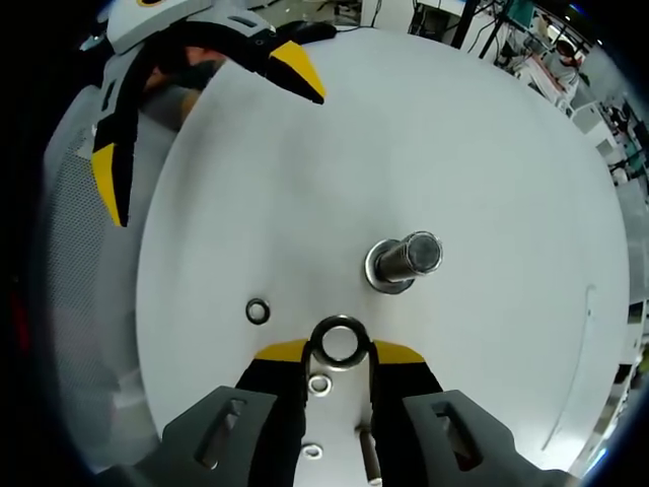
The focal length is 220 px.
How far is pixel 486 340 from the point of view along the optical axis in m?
0.132

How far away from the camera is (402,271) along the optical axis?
0.093 meters

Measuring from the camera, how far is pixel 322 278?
5.74 inches

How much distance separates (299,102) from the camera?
0.178 metres

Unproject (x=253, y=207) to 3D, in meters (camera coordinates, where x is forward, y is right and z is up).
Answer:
(0.157, -0.061, 0.032)

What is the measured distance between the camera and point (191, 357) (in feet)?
0.442

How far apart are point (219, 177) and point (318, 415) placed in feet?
0.693

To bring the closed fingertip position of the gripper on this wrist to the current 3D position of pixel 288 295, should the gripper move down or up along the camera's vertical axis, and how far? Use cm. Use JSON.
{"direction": "up", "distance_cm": 2.9}

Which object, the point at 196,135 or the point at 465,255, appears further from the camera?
the point at 196,135

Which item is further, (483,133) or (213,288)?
(483,133)

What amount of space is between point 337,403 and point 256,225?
0.478 ft

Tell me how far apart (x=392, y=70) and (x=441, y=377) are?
327mm

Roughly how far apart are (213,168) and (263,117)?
0.230 ft

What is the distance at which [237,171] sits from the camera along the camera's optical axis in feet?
0.538

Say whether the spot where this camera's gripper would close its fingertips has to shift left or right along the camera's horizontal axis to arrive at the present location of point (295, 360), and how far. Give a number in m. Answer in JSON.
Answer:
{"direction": "left", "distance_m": 0.019}

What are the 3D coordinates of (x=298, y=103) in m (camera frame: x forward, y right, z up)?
(0.178, -0.033, 0.144)

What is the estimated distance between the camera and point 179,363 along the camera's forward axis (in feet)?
0.437

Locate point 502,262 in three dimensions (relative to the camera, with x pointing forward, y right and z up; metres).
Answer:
(0.144, 0.149, -0.012)

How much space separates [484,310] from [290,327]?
0.152 m

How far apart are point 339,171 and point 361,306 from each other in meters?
0.102

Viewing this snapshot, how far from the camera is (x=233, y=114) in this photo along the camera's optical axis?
0.179 meters

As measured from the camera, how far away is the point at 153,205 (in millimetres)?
162

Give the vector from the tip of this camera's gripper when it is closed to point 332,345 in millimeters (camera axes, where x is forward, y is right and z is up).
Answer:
(11, -4, -4)

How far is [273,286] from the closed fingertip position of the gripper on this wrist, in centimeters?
6.0

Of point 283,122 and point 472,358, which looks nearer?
point 472,358
